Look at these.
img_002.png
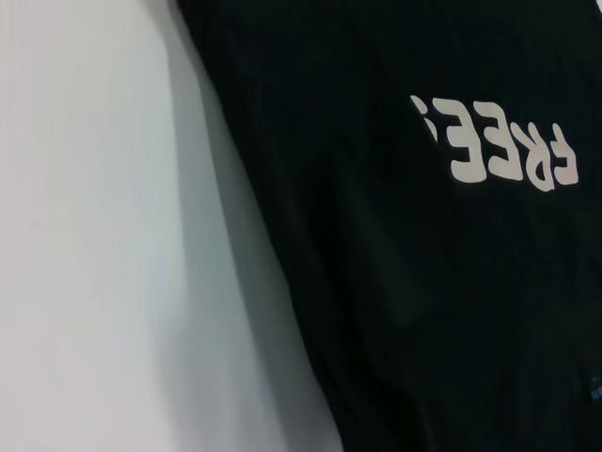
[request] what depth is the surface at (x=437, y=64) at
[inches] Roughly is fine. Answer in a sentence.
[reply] It's 14 in away.
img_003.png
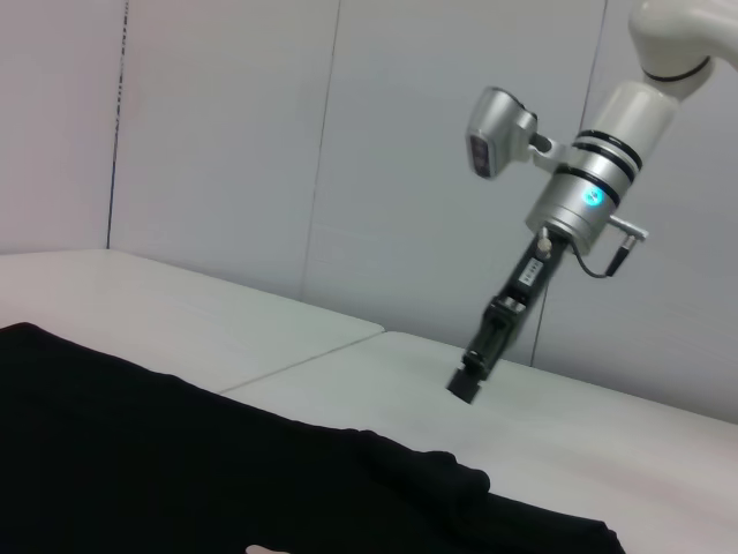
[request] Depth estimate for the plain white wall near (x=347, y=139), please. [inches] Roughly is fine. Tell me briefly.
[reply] Maybe 39 in.
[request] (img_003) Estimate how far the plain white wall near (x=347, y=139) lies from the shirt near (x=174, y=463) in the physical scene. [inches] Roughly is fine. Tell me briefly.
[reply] Somewhere around 23 in.
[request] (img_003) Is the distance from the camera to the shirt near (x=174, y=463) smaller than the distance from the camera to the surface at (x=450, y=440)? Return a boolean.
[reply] True
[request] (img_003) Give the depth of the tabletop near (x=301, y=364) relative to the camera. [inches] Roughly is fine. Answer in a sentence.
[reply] The camera is 31 in from the tabletop near (x=301, y=364).
